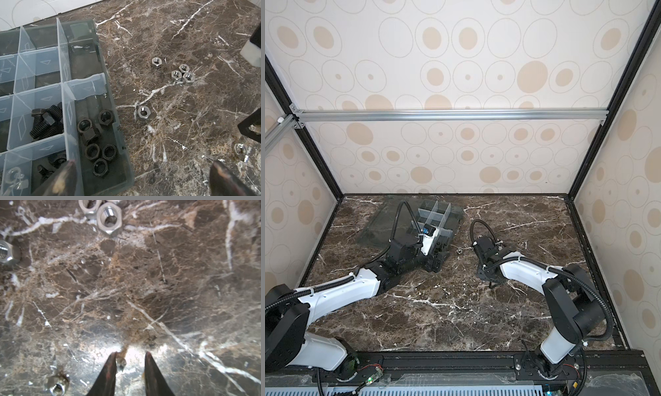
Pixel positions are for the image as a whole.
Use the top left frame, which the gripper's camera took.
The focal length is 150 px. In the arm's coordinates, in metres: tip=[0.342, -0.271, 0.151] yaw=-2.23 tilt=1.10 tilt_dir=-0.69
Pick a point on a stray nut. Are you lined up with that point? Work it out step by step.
Stray nut: pixel (239, 150)
Going straight down, the gripper lands at: (136, 185)
Gap right in the image ≈ 0.169 m
Gap up in the image ≈ 0.046 m
Image right, in the arm's axes = (cos(yaw), sin(yaw)) = (cos(-2.23), sin(-2.23)) = (-0.612, -0.790)
Image up, in the arm's axes = (-sin(yaw), cos(yaw)) = (0.790, -0.612)
Move = gap right · image right + gap up · image up = 0.169 · (-0.612, -0.790) + 0.046 · (0.790, -0.612) = (-0.067, -0.162) m
Target = tip + move = (0.342, -0.271) + (-0.067, -0.162) = (0.275, -0.433) m
Length of the move = √((-0.067)² + (-0.162)²) = 0.175 m
Lined up (within 0.02 m)? 0.175 ≥ 0.02, so no
